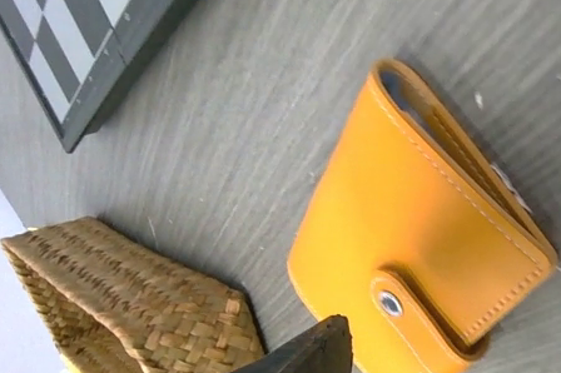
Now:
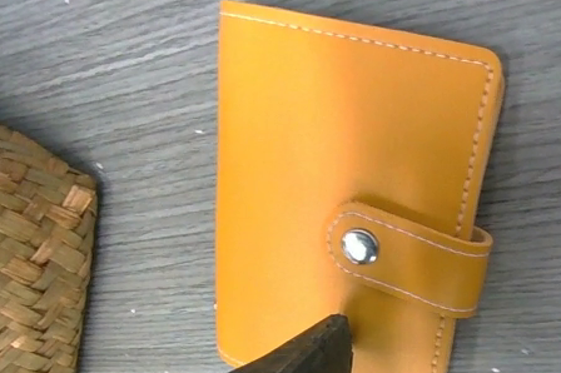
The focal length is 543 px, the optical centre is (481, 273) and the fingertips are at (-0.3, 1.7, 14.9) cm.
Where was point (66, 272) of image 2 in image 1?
[242, 350]
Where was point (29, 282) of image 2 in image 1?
[220, 359]
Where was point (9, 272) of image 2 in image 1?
[207, 356]
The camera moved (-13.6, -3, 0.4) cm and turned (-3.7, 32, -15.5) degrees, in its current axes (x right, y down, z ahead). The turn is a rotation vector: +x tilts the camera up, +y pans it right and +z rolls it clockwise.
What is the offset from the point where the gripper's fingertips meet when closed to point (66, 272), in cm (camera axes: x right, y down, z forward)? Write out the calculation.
Same point in image 1: (242, 350)
Lens distortion: small
Corrected for the turn = (242, 350) rotated by (3.7, -32, 15.5) degrees = (-328, 183)
Shift in x = -328 - 66 = -394 px
Pixels from centre = -328 - 481 = -809 px
Depth = (focal length * move right - pixels from centre * move ahead) / shift = (543 * (-13.6) - (-809) * 0.4) / (-394) = (-7384.8 - (-323.6)) / (-394) = -7061.2 / (-394) = 17.9 cm
Right of the camera: about -13.9 cm
Down from the camera: about 0.0 cm
Offset = (right, down, depth) - fingertips = (-13.9, 0.0, 17.9) - (-0.3, 1.7, 14.9) = (-13.6, -1.7, 3.0) cm
Would the fingertips close on that exact spot? no
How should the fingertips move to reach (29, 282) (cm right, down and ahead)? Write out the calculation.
Same point in image 1: (220, 359)
Lens distortion: small
Corrected for the turn = (220, 359) rotated by (3.7, -32, 15.5) degrees = (-393, 186)
Shift in x = -393 - 29 = -422 px
Pixels from centre = -393 - 481 = -874 px
Depth = (focal length * move right - pixels from centre * move ahead) / shift = (543 * (-13.6) - (-874) * 0.4) / (-422) = (-7384.8 - (-349.6)) / (-422) = -7035.2 / (-422) = 16.7 cm
Right of the camera: about -14.1 cm
Down from the camera: about 0.3 cm
Offset = (right, down, depth) - fingertips = (-14.1, 0.3, 16.7) - (-0.3, 1.7, 14.9) = (-13.8, -1.4, 1.8) cm
Would the fingertips close on that exact spot? no
